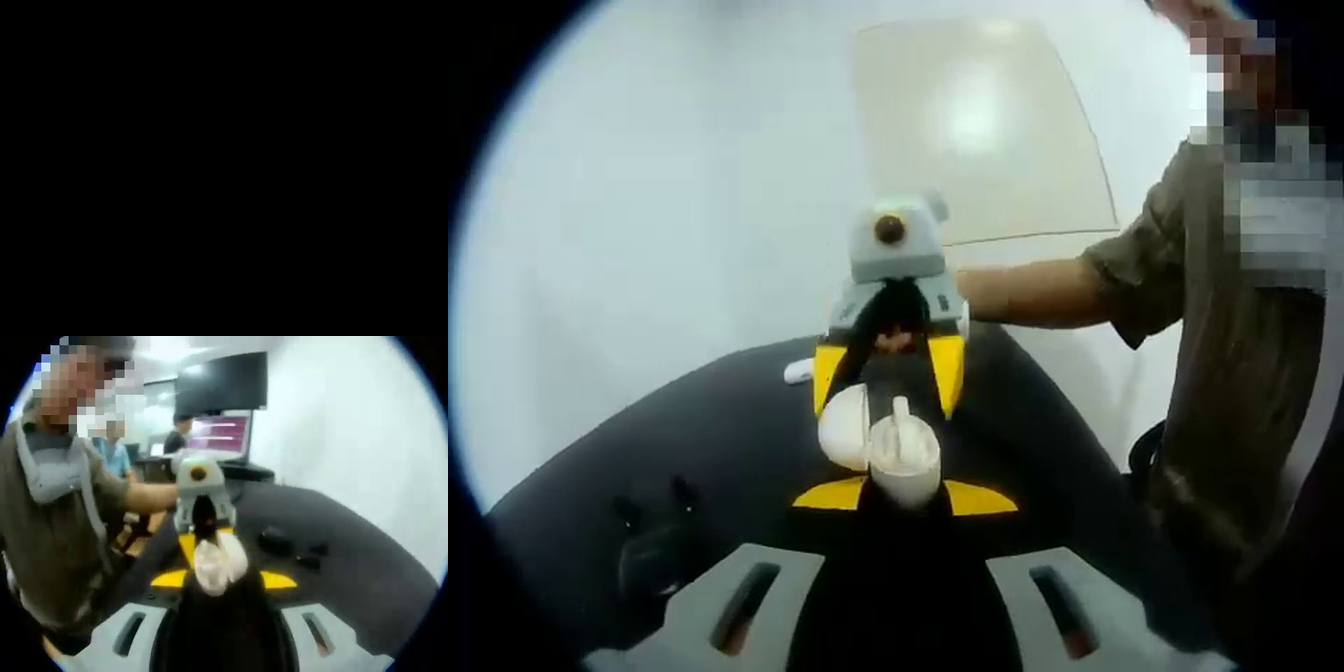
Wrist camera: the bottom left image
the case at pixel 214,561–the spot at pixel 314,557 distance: 17 cm.
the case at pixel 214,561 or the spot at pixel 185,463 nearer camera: The case at pixel 214,561.
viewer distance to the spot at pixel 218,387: 62 cm.
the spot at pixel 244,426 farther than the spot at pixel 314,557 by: 51 cm.
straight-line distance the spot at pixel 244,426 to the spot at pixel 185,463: 64 cm.
